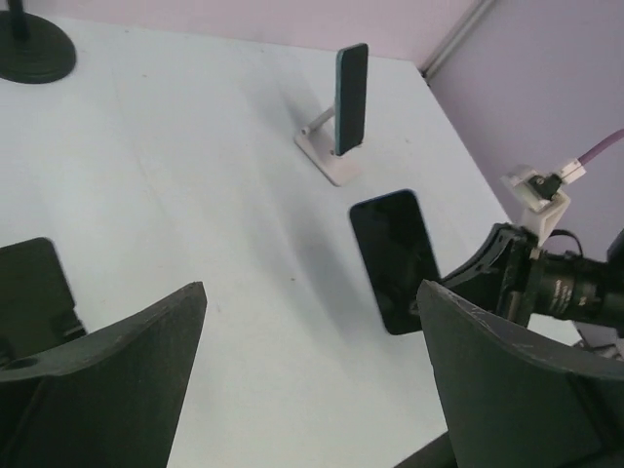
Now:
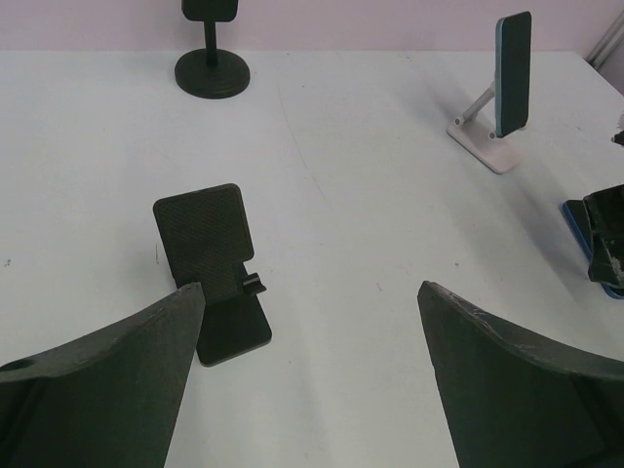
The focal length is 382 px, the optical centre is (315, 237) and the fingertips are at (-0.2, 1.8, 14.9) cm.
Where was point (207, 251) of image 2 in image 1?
[15, 310]
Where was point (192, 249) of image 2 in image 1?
out of view
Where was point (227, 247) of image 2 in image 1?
[41, 302]
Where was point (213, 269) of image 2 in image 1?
[25, 327]
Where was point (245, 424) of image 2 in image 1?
out of view
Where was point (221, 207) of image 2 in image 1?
[31, 263]
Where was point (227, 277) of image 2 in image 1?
[44, 332]
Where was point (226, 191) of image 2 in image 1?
[35, 246]
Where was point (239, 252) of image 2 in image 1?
[57, 305]
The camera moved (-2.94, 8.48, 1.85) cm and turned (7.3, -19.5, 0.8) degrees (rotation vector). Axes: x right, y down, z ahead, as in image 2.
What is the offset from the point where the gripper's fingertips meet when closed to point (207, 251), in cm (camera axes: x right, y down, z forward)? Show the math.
Match in image 1: (15, 310)
Lens distortion: small
Corrected for the turn = (15, 310) rotated by (-7.3, 19.5, -0.8) degrees = (182, 348)
Parallax in y = 348 - 251 = 97 px
Pixels from centre = 348 - 237 = 111 px
Depth = (focal length * move down - pixels from centre * move ahead) / parallax = (382 * 8.48 - 111 * 1.85) / 97 = (3239.36 - 205.35) / 97 = 3034.01 / 97 = 31.3 cm
Right of the camera = (x - centre x) * depth / focal length = (207 - 315) * 31.3 / 382 = -8.8 cm
Down from the camera = (y - centre y) * depth / focal length = (251 - 237) * 31.3 / 382 = 1.1 cm
Offset = (right, down, depth) - fingertips = (-8.8, 1.1, 31.3) - (-0.2, 1.8, 14.9) = (-8.6, -0.7, 16.4) cm
Between the fingers? no
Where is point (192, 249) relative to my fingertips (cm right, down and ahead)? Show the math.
Match in image 1: out of view, so can't triangulate
Depth by eye: about 30.5 cm
Right of the camera = (x - centre x) * depth / focal length = (192 - 315) * 30.5 / 382 = -9.8 cm
Down from the camera = (y - centre y) * depth / focal length = (249 - 237) * 30.5 / 382 = 1.0 cm
Offset = (right, down, depth) - fingertips = (-9.8, 1.0, 30.5) - (-0.2, 1.8, 14.9) = (-9.6, -0.8, 15.6) cm
Between the fingers? no
